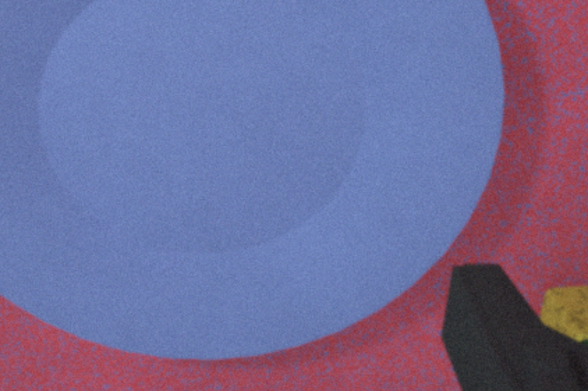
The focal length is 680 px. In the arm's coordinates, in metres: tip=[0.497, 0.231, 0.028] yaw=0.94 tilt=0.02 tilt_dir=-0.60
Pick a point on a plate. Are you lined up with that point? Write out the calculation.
Plate: pixel (197, 92)
Going straight down, the gripper lands at: (193, 62)
Gap right in the picture ≈ 0.001 m
Gap up in the picture ≈ -0.013 m
Picture right, in the arm's axes = (cos(yaw), sin(yaw)) = (cos(0.94), sin(0.94)) = (0.590, 0.808)
Picture up, in the arm's axes = (-sin(yaw), cos(yaw)) = (-0.808, 0.590)
Move = gap right * picture right + gap up * picture up = 0.001 * (0.590, 0.808) + (-0.013) * (-0.808, 0.590) = (0.011, -0.007) m
New position = tip + move = (0.497, 0.231) + (0.011, -0.007) = (0.508, 0.224) m
Length of the move = sqrt(0.011^2 + (-0.007)^2) = 0.013 m
Lined up (within 0.02 m)? 0.013 < 0.02, so yes
